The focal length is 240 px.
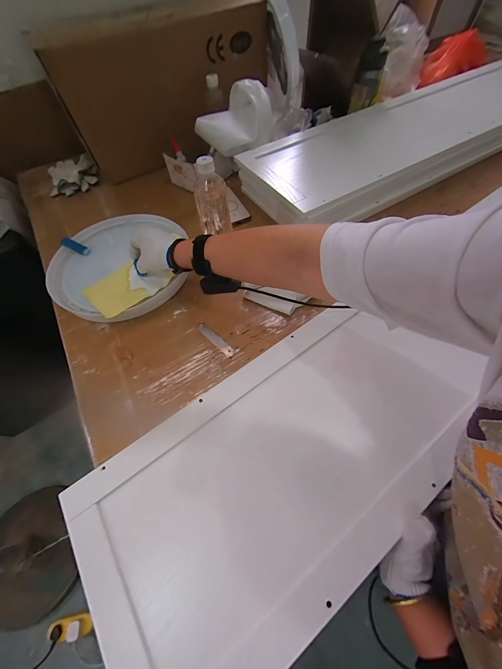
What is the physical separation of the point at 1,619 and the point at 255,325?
1337mm

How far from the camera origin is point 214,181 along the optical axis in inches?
18.77

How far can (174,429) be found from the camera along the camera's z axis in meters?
0.366

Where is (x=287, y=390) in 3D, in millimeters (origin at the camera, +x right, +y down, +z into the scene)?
(59, 90, 396)

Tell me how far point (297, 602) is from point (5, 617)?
123.3cm

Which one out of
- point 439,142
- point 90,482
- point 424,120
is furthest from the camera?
point 439,142

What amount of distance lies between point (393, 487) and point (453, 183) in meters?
0.808

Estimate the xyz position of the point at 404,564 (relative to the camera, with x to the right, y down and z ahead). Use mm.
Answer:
(191, 285, 302)

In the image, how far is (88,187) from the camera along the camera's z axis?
757 millimetres

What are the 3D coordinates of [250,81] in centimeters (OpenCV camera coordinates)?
(-0.1, -68.0, 65.6)

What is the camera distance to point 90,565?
295 millimetres

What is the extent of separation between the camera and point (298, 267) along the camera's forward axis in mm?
307

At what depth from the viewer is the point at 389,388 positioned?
0.395 m

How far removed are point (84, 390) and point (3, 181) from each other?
0.900 metres

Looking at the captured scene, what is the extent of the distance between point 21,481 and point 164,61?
173.7cm

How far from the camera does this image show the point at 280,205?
1.884 ft

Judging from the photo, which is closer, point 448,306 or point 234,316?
point 448,306

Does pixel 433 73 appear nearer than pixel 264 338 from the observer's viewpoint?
No

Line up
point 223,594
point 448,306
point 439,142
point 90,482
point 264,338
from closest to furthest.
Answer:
point 448,306 < point 223,594 < point 90,482 < point 264,338 < point 439,142

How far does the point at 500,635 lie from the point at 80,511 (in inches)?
17.42

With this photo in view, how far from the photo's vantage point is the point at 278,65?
2.579 feet

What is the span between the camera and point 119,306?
0.464 metres

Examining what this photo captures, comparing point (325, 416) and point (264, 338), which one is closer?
point (325, 416)
